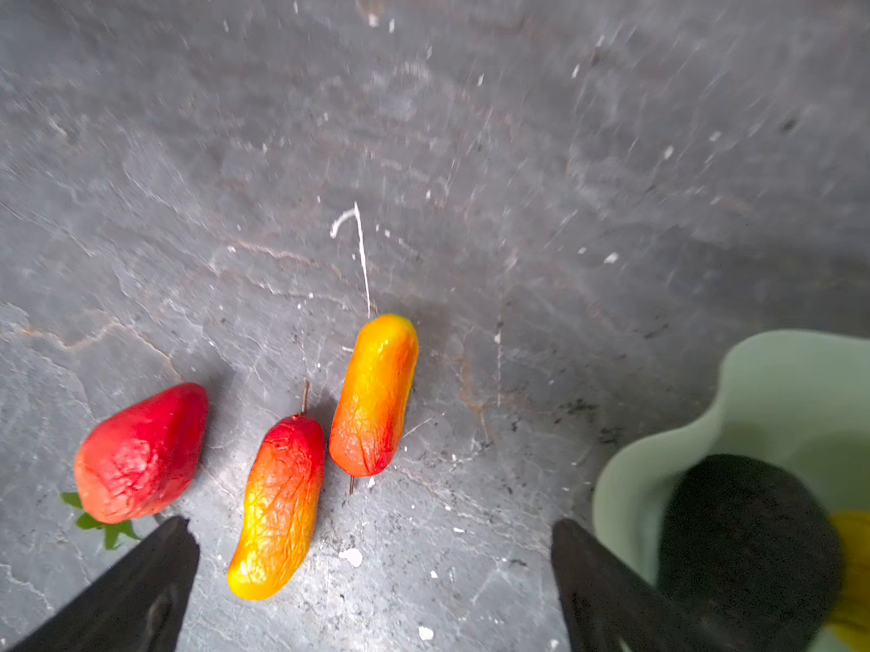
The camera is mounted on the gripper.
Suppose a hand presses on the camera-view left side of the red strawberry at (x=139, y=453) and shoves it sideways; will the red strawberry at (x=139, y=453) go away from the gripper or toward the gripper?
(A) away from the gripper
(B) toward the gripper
B
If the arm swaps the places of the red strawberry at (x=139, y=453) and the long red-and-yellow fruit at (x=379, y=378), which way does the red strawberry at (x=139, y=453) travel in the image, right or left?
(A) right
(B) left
A
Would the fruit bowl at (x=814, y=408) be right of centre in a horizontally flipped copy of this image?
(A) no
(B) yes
A
